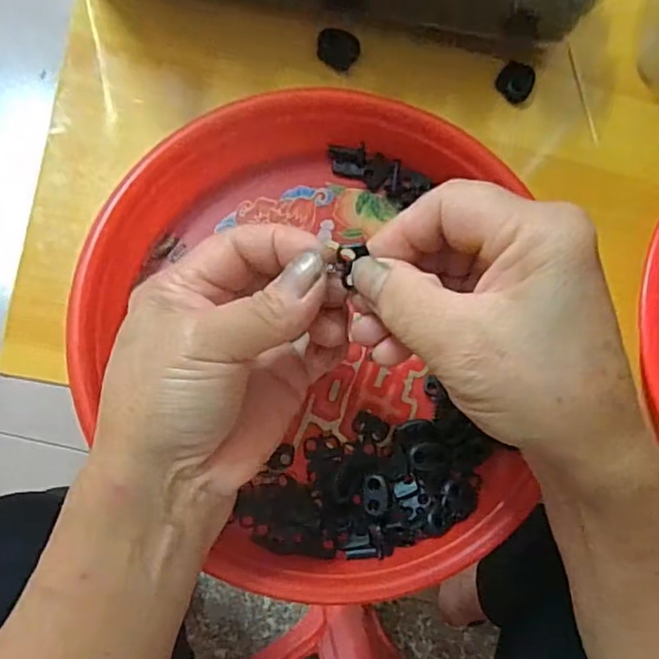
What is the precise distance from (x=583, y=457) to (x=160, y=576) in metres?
0.160

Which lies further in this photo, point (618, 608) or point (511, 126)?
point (511, 126)

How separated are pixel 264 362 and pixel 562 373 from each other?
0.120 meters

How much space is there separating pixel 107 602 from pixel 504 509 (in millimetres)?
180

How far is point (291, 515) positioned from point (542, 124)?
0.829 ft

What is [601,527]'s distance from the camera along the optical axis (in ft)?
0.694

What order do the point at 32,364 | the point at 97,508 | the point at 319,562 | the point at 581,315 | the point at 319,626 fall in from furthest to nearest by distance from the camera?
the point at 319,626 → the point at 32,364 → the point at 319,562 → the point at 97,508 → the point at 581,315

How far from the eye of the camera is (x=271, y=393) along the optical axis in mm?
247

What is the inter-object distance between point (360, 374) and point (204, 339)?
0.117 metres

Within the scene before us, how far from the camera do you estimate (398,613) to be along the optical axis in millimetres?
773

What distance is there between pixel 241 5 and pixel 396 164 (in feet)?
0.359

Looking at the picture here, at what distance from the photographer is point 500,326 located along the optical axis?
18.6cm

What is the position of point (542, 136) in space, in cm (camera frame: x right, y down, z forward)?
(11.8, -10.1, 35.3)

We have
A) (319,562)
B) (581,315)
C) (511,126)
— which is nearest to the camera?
(581,315)

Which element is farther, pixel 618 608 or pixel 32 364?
pixel 32 364

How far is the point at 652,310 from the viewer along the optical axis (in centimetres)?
31.8

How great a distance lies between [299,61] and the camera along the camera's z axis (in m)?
0.357

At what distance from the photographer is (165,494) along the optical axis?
0.217 m

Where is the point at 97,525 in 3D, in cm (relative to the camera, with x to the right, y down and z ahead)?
(-8.2, 7.1, 21.6)

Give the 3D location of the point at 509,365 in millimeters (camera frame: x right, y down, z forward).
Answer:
(55, 12, 184)

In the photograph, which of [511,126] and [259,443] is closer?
[259,443]

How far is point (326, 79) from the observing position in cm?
35.8

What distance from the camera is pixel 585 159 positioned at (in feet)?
1.139
